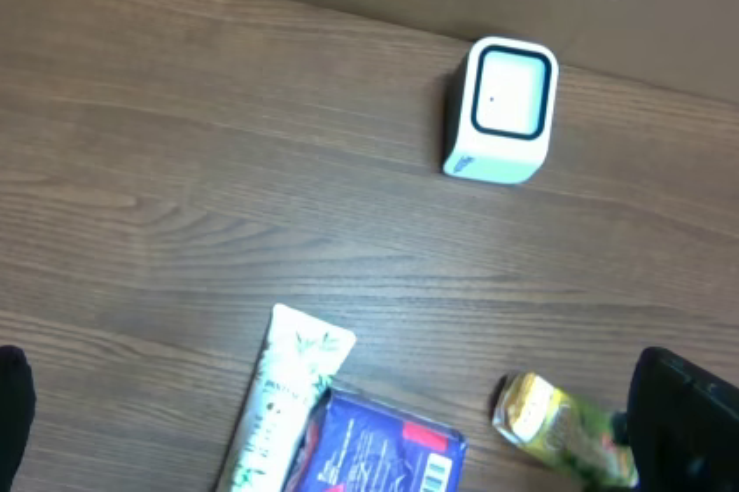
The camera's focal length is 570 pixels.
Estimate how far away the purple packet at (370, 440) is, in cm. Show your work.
Physical size ≈ 12.8 cm
Edge pixels: (305, 440), (464, 440)
Size in the image = 464 - 305 = 159 px
Depth = focal length · physical size / size in the image = 570 · 12.8 / 159 = 45.9 cm
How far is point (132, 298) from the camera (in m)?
0.504
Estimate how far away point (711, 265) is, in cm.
59.2
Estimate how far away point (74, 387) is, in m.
0.475
